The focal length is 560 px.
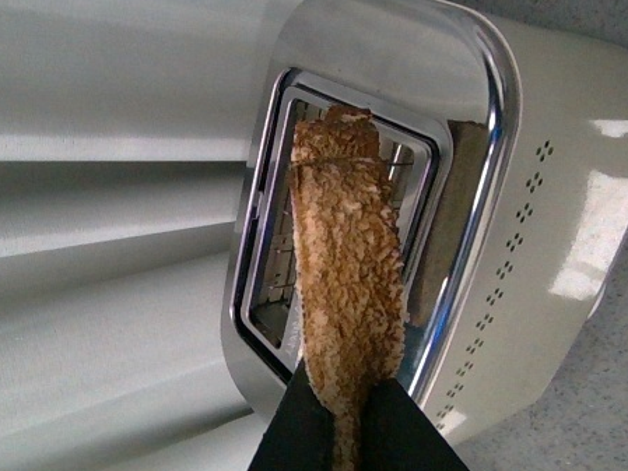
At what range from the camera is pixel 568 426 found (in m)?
0.389

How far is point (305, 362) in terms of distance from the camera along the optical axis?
0.087 meters

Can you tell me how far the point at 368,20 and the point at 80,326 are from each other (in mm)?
265

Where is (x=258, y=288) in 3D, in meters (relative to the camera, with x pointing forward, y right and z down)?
(0.341, -0.035, 0.032)

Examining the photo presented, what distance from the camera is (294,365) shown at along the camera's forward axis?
0.310 meters

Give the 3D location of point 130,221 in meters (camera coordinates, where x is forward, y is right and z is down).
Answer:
(0.362, -0.121, -0.009)

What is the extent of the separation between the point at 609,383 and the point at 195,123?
0.320 meters

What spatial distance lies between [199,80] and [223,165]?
65 millimetres

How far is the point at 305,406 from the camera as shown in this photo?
8.0 cm

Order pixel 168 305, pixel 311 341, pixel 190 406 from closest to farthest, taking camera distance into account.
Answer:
1. pixel 311 341
2. pixel 168 305
3. pixel 190 406

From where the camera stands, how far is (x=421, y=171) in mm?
230

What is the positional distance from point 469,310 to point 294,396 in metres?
0.173

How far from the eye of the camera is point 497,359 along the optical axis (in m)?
0.287

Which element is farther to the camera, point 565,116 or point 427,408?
point 427,408

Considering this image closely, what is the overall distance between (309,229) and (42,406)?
1.136 ft

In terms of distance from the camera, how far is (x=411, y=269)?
24.0 centimetres

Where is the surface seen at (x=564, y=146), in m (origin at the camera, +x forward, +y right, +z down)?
(0.236, 0.103, -0.037)

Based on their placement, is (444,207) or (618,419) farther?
(618,419)

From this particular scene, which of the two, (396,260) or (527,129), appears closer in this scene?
(396,260)

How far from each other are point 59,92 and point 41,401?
0.657 feet

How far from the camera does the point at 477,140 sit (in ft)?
0.694

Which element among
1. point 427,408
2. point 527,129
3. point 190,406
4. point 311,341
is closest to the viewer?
point 311,341

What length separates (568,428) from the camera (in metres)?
0.389
